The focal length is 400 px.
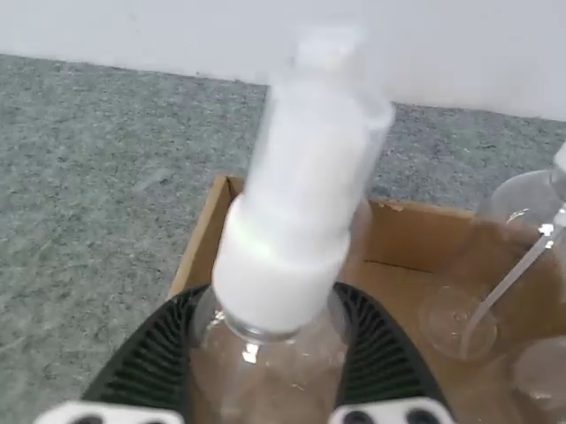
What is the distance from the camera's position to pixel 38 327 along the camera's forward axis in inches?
7.38

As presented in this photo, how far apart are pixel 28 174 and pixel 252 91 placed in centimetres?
15.8

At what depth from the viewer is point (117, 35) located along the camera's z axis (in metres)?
0.288

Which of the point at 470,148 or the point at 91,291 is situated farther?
the point at 470,148

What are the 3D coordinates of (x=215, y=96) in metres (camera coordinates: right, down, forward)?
(-0.056, -0.086, 0.296)

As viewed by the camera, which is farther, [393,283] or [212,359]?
[393,283]

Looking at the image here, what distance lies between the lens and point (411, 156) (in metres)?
0.268

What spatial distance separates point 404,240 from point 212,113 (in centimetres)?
16.3

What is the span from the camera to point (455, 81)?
28.8 centimetres

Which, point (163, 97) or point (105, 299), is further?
point (163, 97)

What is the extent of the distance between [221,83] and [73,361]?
212mm

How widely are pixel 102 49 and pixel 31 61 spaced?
62mm

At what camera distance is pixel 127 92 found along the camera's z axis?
29.2cm

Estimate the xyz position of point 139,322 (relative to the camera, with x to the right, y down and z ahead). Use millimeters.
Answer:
(-73, 53, 192)

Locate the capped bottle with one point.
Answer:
[266,364]

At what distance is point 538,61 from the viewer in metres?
0.271

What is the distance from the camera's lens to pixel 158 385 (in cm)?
8.4

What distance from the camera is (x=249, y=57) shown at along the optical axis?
0.292 meters
